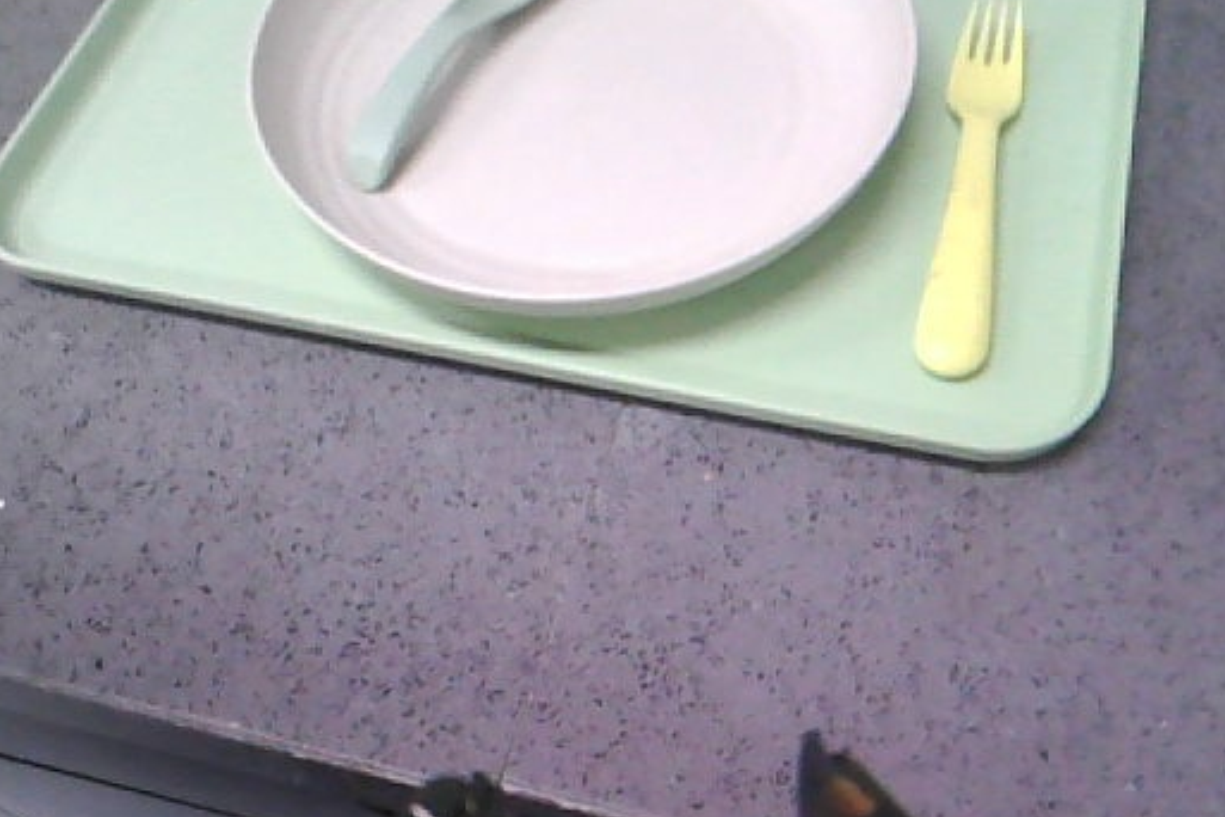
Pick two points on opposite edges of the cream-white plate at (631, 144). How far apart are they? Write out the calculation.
Real span ≈ 19.8 cm
Edges: (266, 150), (882, 150)
Span in the image = 882 - 266 = 616 px
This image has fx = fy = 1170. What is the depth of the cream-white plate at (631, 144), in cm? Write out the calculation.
Distance = focal length × real span / span in the image = 1170 × 19.8 / 616 = 37.6 cm
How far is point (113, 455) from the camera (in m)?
0.367
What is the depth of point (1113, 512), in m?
0.337
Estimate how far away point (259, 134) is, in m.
0.381
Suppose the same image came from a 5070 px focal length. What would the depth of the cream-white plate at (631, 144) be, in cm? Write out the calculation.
Distance = focal length × real span / span in the image = 5070 × 19.8 / 616 = 163.0 cm
